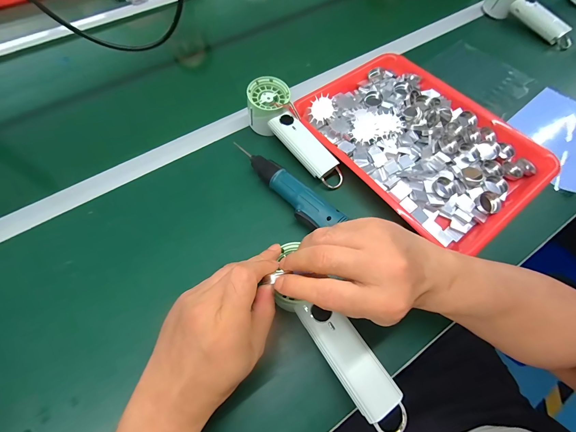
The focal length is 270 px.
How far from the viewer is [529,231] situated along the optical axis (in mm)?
442

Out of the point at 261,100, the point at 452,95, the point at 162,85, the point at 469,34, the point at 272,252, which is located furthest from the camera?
the point at 162,85

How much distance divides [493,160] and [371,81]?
236 mm

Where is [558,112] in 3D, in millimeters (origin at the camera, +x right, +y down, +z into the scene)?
(472, -180, 472)

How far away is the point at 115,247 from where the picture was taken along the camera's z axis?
13.85 inches

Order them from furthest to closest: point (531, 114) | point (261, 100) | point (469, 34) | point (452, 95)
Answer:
point (469, 34) → point (531, 114) → point (452, 95) → point (261, 100)

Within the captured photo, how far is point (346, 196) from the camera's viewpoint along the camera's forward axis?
0.394 m

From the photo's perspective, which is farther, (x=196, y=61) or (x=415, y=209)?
(x=196, y=61)

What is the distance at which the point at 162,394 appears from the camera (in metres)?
0.201

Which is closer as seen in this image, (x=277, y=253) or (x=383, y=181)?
(x=277, y=253)

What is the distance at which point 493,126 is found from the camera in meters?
0.423

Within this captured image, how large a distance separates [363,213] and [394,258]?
202 mm

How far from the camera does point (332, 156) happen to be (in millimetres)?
389

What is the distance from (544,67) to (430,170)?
0.461 meters

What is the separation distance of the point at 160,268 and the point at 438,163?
41.1 cm

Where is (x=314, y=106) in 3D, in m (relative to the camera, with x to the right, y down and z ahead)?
(0.041, -0.169, 0.418)

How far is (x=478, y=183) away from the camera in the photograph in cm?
37.5

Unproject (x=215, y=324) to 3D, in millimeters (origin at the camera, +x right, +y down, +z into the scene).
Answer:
(-51, 76, 192)

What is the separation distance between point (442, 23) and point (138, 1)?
748mm

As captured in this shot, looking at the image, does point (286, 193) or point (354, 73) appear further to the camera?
point (354, 73)

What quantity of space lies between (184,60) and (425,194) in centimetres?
132.6

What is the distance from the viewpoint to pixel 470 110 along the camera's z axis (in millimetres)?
438

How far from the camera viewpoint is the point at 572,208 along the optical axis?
1.265 feet
